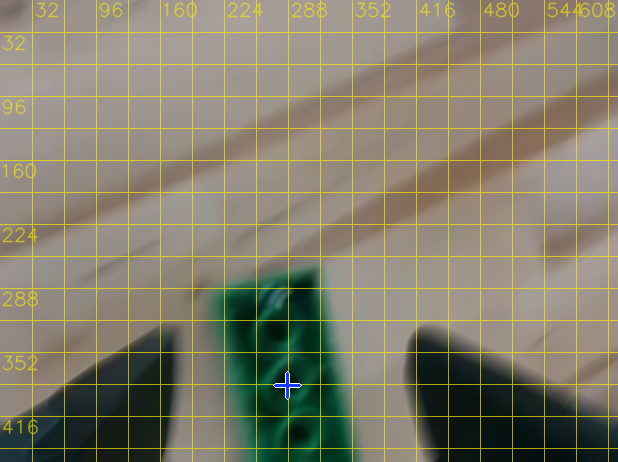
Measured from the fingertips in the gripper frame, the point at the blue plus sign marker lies 0 inches left, 1 inch down and 2 inches forward.
